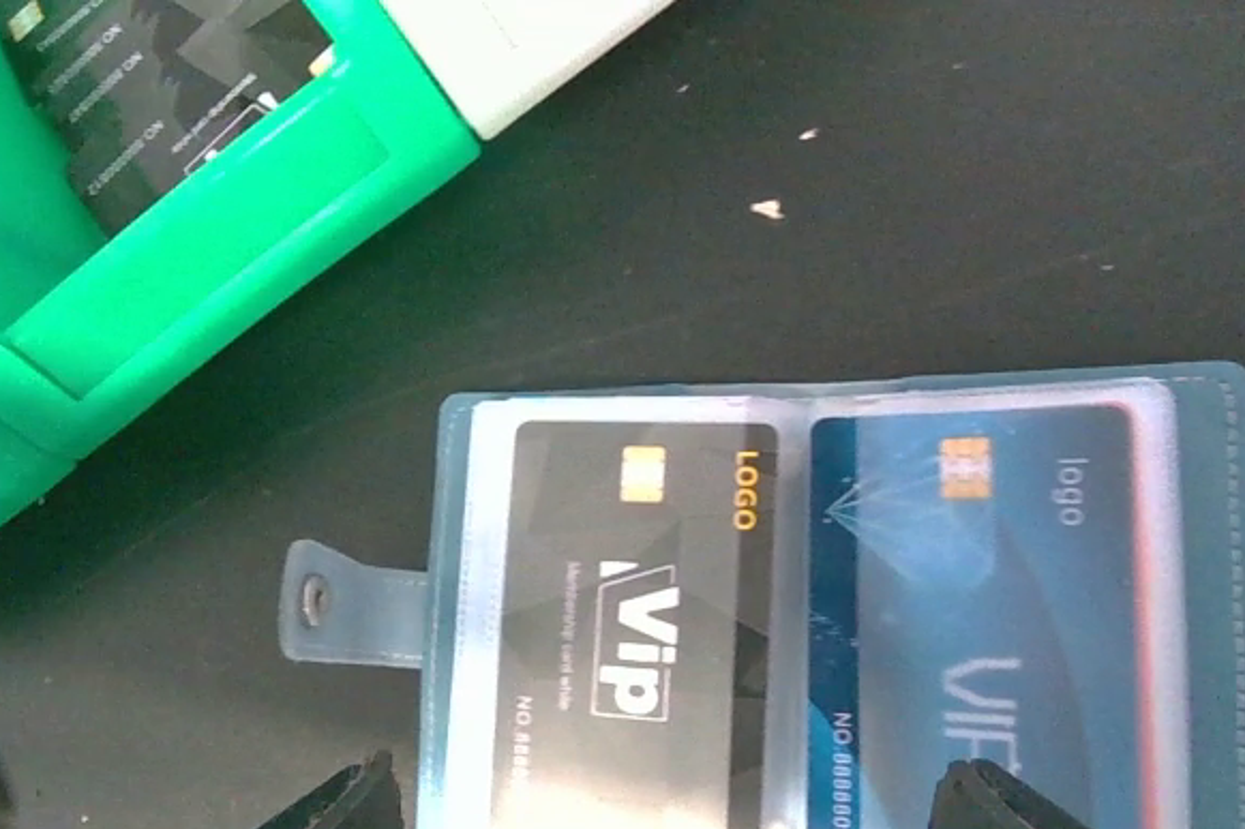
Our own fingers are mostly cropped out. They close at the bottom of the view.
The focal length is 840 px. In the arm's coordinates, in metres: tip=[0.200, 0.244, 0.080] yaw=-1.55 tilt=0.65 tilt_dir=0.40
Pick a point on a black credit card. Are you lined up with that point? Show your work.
Black credit card: pixel (633, 675)
Going straight down, the gripper lands at: (759, 745)
Offset right in the picture ≈ -0.024 m
Offset up in the picture ≈ 0.012 m
Picture right, in the arm's axes = (cos(yaw), sin(yaw)) = (cos(-1.55), sin(-1.55)) = (0.021, -1.000)
Picture up, in the arm's axes = (-sin(yaw), cos(yaw)) = (1.000, 0.021)
Move = offset right × picture right + offset up × picture up = -0.024 × (0.021, -1.000) + 0.012 × (1.000, 0.021) = (0.011, 0.024) m
New position = tip + move = (0.200, 0.244) + (0.011, 0.024) = (0.211, 0.268) m
Length of the move = √(0.011² + 0.024²) = 0.026 m
Lined up (within 0.02 m)? 0.026 ≥ 0.02, so no
